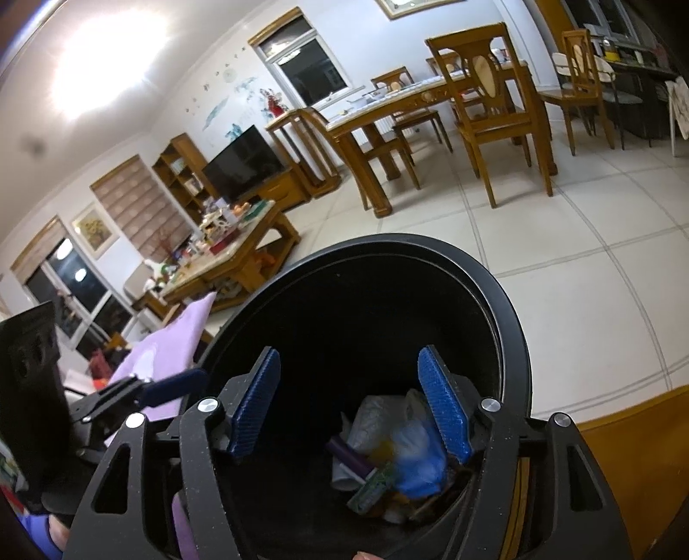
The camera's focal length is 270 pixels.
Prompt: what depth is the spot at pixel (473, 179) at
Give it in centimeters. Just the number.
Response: 171.0

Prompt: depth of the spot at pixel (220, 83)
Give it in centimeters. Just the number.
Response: 262.3

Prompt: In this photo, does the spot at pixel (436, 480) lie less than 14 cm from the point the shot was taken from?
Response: no

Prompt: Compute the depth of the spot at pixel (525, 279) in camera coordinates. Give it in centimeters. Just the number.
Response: 96.3

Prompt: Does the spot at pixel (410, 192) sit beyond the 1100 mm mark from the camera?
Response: yes

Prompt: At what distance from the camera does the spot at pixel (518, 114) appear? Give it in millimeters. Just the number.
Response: 994

